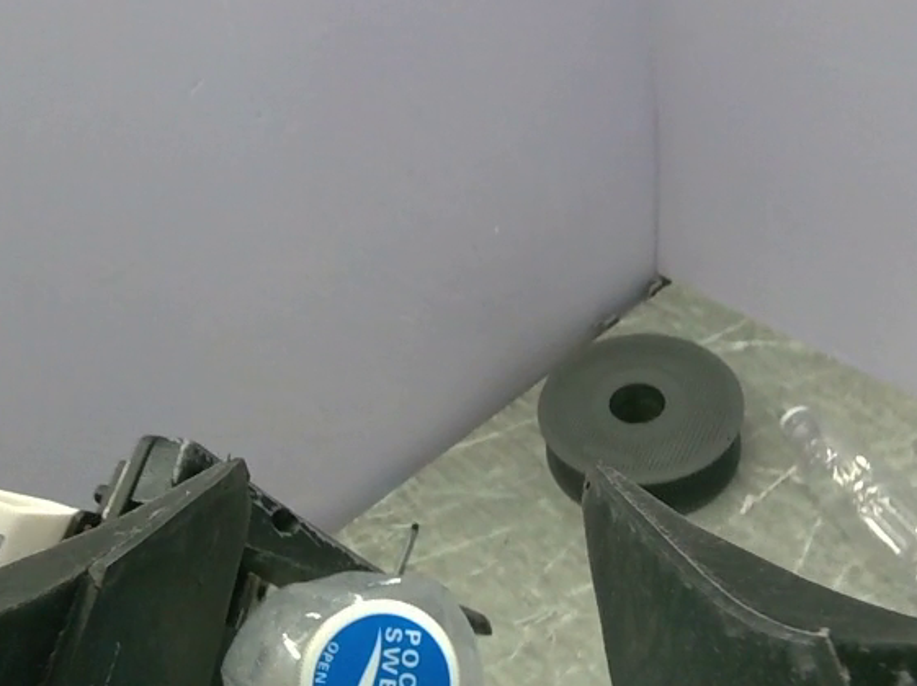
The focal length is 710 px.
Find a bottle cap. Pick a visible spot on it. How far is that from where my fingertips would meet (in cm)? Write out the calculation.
Where the fingertips would meet: pixel (412, 478), depth ≈ 14.9 cm
Bottle cap: pixel (381, 668), depth ≈ 12.6 cm
Ahead = object depth - fingertip depth = 12.6 - 14.9 = -2.3 cm
Right of the fingertips ≈ -0.5 cm
Down from the fingertips ≈ 3.1 cm
Distance = √(ahead² + right² + down²) = √((-2.3)² + (-0.5)² + 3.1²) = 3.9 cm
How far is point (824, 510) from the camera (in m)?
0.65
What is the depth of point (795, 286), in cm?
76.6
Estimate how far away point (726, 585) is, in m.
0.08
